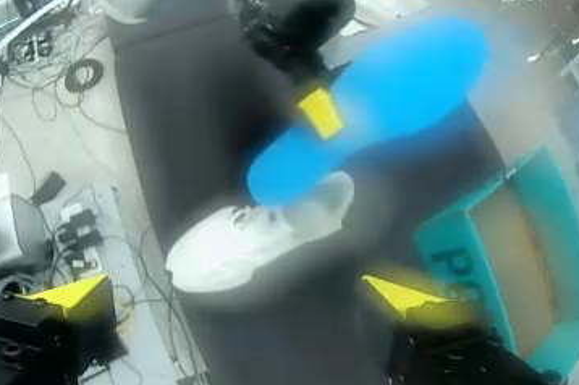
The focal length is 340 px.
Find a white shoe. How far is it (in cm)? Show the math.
Pixel: (215, 258)
Endpoints: (171, 281), (350, 179)
Span in the image = sqrt((350 - 171)**2 + (281 - 179)**2) = 206 px
Physical span ~ 28.1 cm
Distance from the camera = focal length * physical span / span in the image = 340 * 28.1 / 206 = 46.4 cm
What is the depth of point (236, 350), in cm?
46.0
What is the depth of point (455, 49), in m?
0.209
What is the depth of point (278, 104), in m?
0.617
